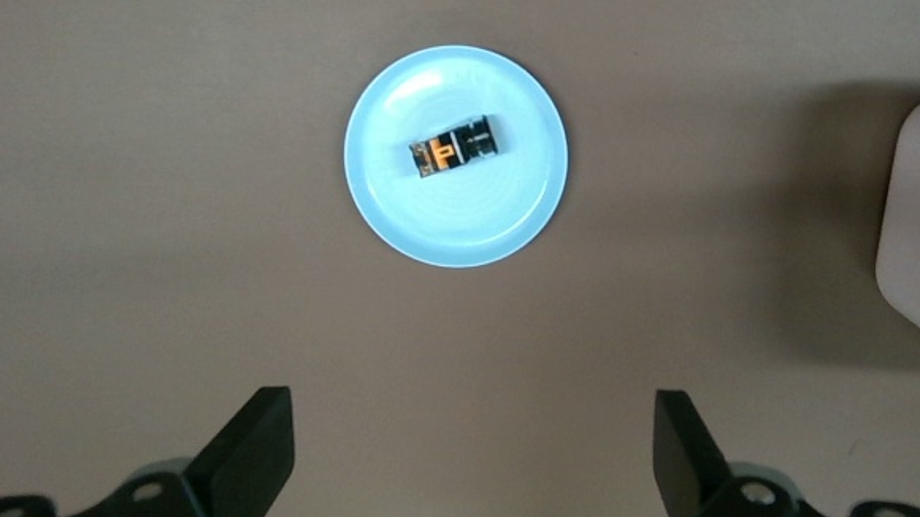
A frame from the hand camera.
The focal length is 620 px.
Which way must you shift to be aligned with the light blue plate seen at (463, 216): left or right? left
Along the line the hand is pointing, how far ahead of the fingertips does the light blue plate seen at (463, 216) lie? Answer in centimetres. 36.9
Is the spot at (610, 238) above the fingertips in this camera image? yes
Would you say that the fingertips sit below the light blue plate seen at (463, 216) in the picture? yes
